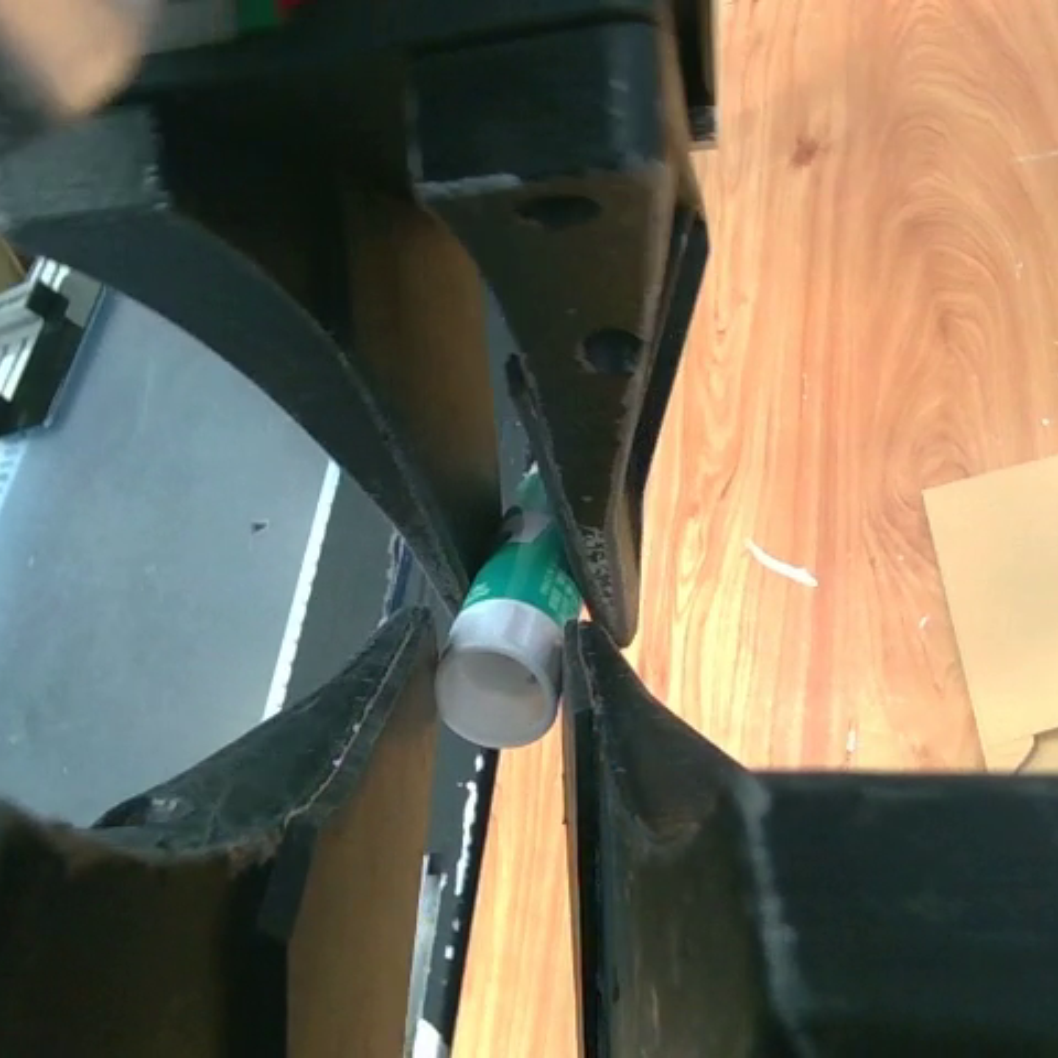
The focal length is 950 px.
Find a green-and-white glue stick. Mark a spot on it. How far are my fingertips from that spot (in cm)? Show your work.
Where the fingertips would meet: at (498, 638), depth ≈ 14.9 cm
Green-and-white glue stick: at (497, 671), depth ≈ 14.0 cm
Forward = object depth − fingertip depth = 14.0 − 14.9 = -0.9 cm
Right of the fingertips ≈ 0.0 cm
Down from the fingertips ≈ 0.4 cm
Straight-line distance = √(forward² + right² + down²) = √((-0.9)² + 0.0² + 0.4²) = 1.0 cm
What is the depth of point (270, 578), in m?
0.494
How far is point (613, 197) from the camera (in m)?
0.082
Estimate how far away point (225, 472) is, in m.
0.560
